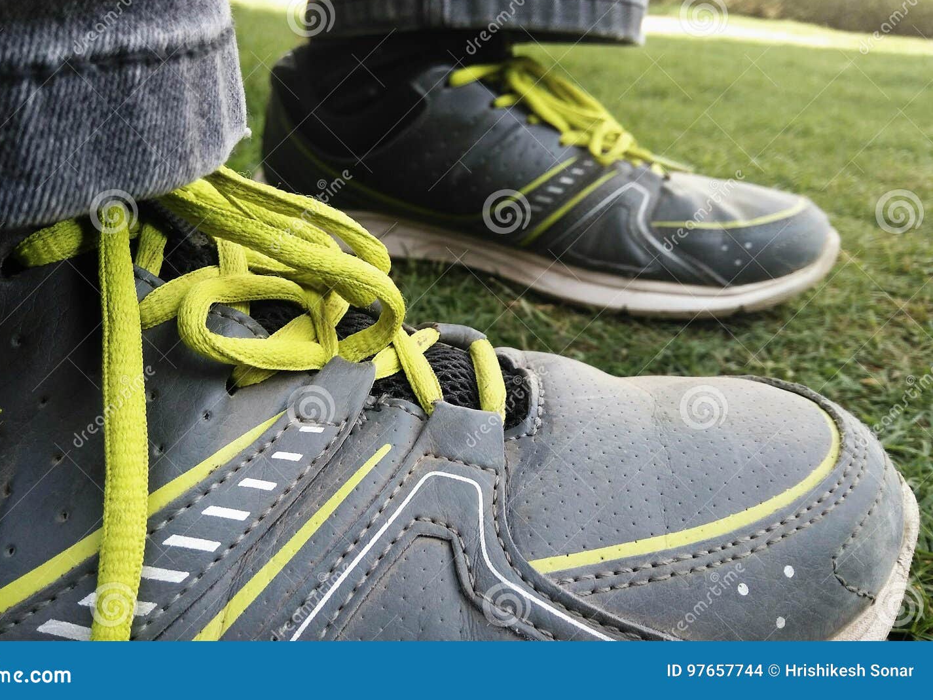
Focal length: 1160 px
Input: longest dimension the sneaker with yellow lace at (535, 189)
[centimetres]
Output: 27.2 cm
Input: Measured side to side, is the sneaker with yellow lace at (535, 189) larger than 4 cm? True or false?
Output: True
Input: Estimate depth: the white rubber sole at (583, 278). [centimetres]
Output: 55.1 cm
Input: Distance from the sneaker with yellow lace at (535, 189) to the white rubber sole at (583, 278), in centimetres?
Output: 4.9 cm
